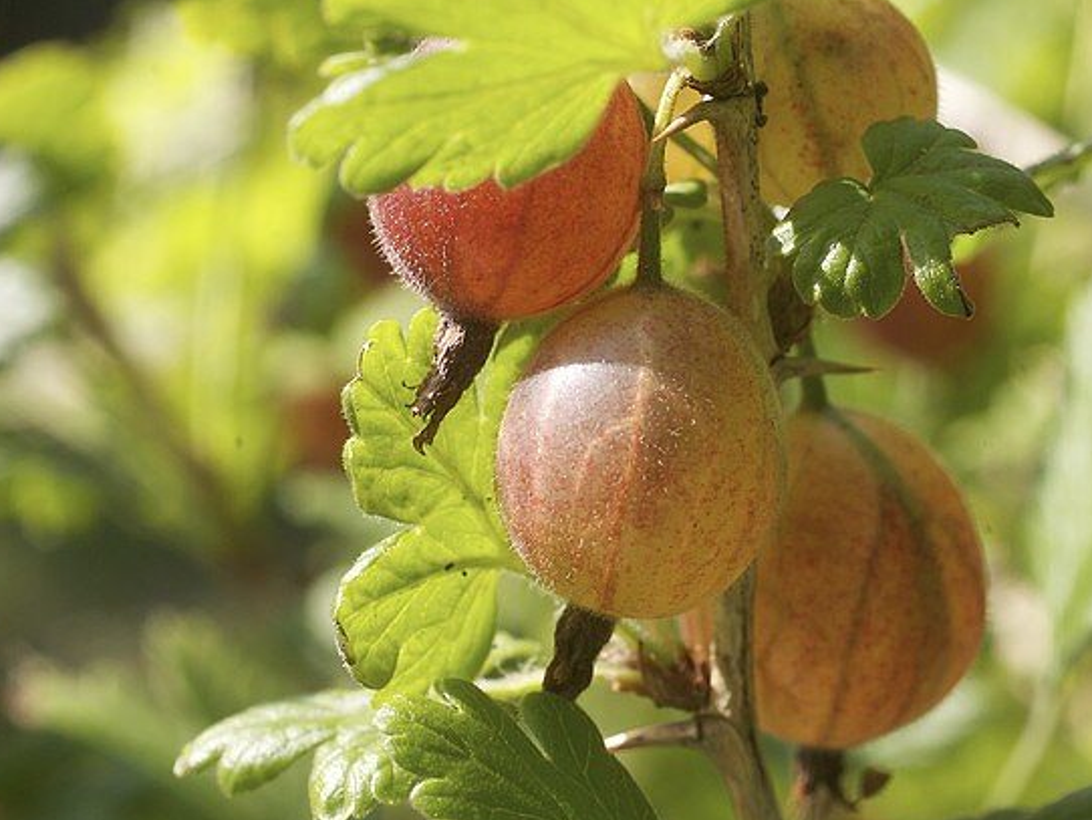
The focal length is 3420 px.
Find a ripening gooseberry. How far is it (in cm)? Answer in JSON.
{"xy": [641, 454], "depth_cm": 20.3}
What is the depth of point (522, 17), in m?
0.193
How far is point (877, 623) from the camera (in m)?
0.230
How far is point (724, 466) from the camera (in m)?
0.207
